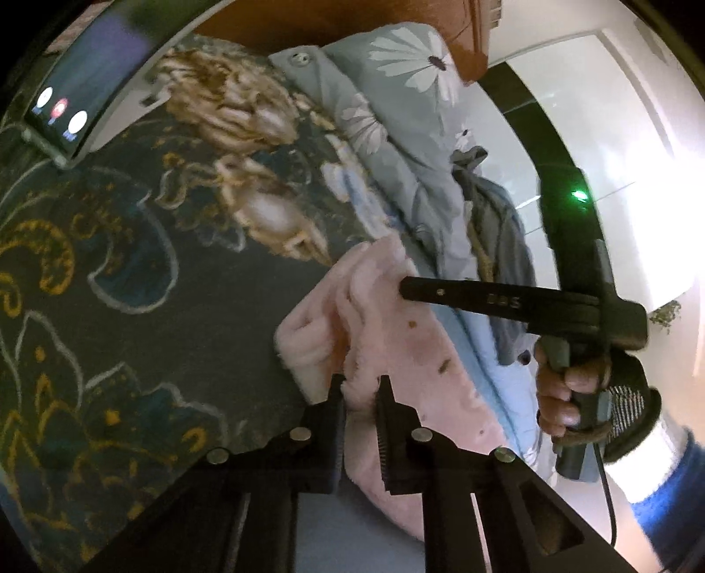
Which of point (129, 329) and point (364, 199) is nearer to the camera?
point (129, 329)

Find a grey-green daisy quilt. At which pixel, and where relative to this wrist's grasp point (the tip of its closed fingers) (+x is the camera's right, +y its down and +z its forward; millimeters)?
(397, 109), offset (70, -368, 233)

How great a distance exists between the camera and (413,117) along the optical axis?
36.7 cm

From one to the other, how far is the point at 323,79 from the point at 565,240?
432 millimetres

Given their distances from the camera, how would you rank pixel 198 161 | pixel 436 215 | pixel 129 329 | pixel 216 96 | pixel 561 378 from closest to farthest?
pixel 129 329
pixel 561 378
pixel 198 161
pixel 216 96
pixel 436 215

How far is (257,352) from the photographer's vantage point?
0.15 metres

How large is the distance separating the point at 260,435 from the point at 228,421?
2.0 cm

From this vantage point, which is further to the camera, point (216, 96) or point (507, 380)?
point (507, 380)

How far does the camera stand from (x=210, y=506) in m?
0.05

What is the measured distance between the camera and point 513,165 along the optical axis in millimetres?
1268

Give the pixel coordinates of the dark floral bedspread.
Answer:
(109, 265)

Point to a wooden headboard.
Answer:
(352, 18)

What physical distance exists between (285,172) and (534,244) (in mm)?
1728

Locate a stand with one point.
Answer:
[46,147]

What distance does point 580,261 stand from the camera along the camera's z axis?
0.340 feet

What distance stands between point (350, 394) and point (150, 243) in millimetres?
130

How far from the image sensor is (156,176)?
0.12m

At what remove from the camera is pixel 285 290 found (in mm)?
183

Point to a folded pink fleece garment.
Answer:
(397, 344)

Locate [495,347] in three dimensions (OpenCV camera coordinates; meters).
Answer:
(0.267, 0.078, 0.466)

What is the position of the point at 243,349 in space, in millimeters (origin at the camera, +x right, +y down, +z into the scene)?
(-62, 23, 139)

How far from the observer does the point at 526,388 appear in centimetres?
59.0
